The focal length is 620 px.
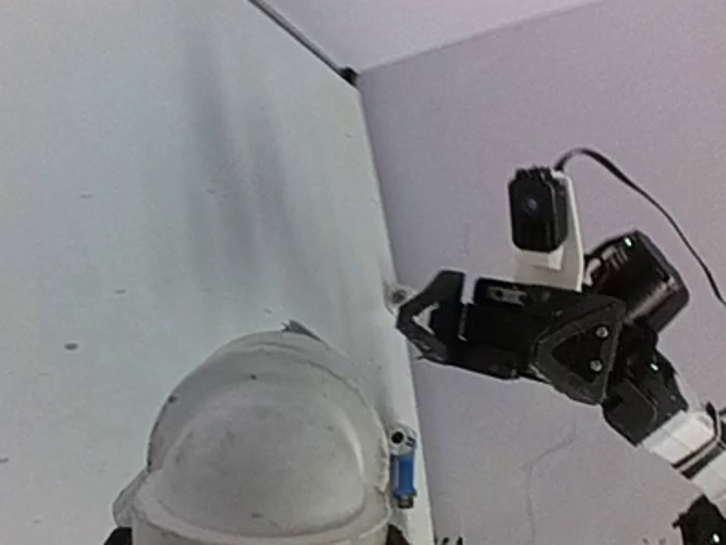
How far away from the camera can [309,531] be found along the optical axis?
7.6 centimetres

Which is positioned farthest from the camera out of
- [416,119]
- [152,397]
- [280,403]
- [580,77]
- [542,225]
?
[416,119]

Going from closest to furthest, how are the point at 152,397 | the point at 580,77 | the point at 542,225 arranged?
the point at 152,397, the point at 542,225, the point at 580,77

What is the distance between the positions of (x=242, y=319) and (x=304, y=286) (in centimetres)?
13.4

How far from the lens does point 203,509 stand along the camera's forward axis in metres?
0.075

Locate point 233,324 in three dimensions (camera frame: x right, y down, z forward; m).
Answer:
(-0.101, 0.041, 0.477)

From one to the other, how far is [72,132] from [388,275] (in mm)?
594

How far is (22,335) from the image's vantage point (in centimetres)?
28.1

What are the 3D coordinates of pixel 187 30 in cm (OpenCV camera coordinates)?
(-15.0, -21.3, 50.0)

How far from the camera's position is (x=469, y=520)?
88.5 centimetres

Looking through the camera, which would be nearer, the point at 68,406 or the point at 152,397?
the point at 68,406

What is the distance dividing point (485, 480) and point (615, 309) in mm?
589

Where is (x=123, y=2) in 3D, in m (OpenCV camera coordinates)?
(-0.177, -0.205, 0.414)

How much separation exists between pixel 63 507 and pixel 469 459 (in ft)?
2.304

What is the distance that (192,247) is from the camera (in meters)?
0.446

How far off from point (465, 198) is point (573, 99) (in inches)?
8.72

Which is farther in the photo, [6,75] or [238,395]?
[6,75]

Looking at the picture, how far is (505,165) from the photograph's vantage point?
899 millimetres

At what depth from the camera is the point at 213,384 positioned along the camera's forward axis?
89 millimetres

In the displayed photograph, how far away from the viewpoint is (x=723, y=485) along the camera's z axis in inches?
19.25

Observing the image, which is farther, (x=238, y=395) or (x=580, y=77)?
(x=580, y=77)

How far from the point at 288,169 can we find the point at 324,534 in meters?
0.583

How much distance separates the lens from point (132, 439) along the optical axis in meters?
0.342
